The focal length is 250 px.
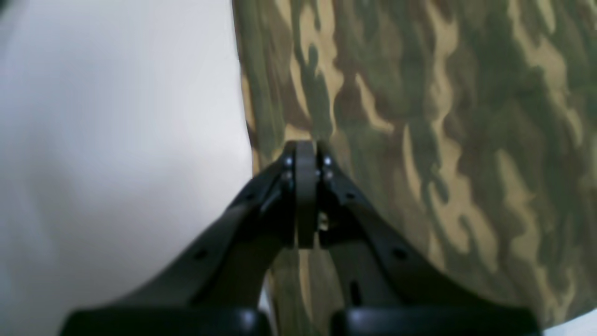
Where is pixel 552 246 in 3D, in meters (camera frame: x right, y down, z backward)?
(0.143, 0.044, -0.143)

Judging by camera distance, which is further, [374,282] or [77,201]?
[77,201]

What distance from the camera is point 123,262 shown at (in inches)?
7.24

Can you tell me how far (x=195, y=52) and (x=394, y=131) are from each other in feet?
0.52

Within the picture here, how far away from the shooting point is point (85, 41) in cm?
21.6

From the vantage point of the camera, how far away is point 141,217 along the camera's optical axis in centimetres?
18.5

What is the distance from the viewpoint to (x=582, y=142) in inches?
5.80

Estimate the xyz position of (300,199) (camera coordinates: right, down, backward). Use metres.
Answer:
(-0.001, 0.011, -0.097)

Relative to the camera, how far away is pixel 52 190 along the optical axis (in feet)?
0.67

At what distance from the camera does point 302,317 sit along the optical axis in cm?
15.5

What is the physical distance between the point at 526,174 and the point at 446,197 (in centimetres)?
4.8

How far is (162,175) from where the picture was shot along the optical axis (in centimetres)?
18.6

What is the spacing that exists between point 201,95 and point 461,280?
0.21 meters

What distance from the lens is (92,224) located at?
0.19 meters

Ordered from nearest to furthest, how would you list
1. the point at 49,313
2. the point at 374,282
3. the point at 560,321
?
the point at 374,282 < the point at 560,321 < the point at 49,313

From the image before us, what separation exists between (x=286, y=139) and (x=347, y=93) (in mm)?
52

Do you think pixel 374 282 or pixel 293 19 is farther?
pixel 293 19

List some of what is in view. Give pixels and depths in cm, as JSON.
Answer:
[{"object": "soft camouflage-print t-shirt", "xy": [419, 140], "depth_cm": 16.1}, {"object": "smooth white table", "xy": [116, 140], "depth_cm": 19.7}]
